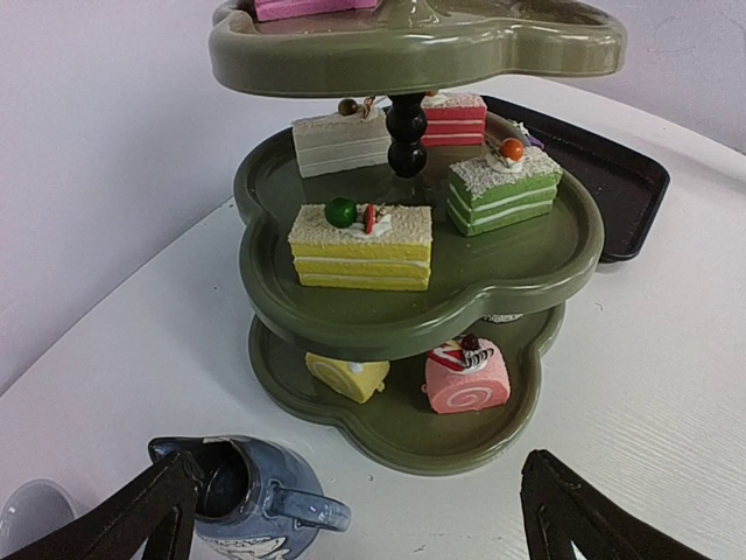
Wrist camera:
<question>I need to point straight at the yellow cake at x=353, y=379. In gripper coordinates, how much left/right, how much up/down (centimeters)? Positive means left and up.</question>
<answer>[+0.6, -9.2]</answer>
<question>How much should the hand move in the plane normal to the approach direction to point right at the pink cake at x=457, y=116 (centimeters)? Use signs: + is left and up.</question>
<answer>[-7.0, +7.6]</answer>
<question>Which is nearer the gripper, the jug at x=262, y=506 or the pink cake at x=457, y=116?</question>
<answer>jug</answer>
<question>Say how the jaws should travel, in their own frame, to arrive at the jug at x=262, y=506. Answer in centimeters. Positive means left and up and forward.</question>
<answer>[+5.3, -10.5, +5.2]</answer>
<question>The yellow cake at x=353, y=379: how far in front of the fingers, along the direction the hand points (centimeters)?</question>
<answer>14.8</answer>
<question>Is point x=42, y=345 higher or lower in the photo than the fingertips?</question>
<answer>higher</answer>
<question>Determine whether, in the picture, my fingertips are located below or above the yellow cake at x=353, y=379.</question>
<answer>below</answer>
